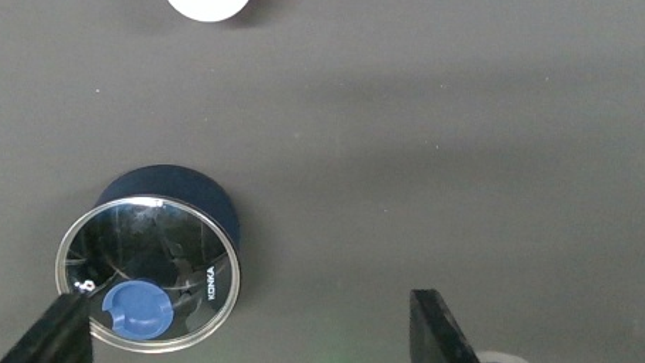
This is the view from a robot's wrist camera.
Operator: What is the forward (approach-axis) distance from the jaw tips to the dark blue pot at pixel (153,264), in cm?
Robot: 34.3
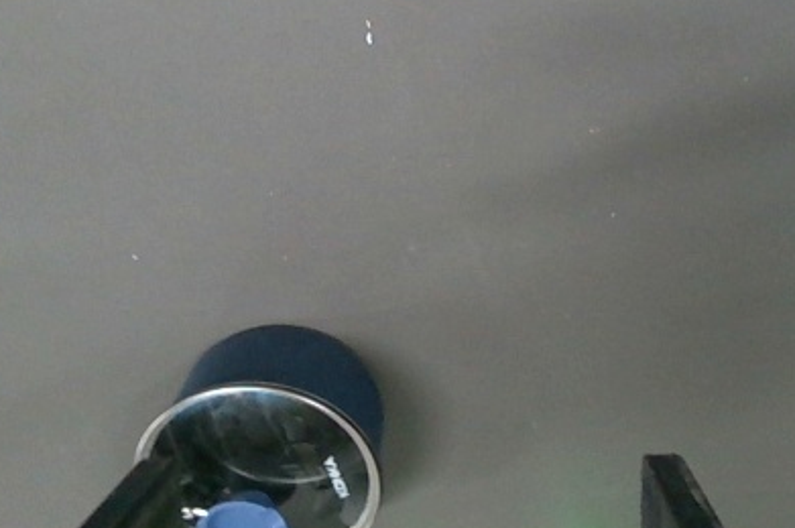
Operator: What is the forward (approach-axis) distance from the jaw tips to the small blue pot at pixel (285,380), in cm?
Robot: 36.1
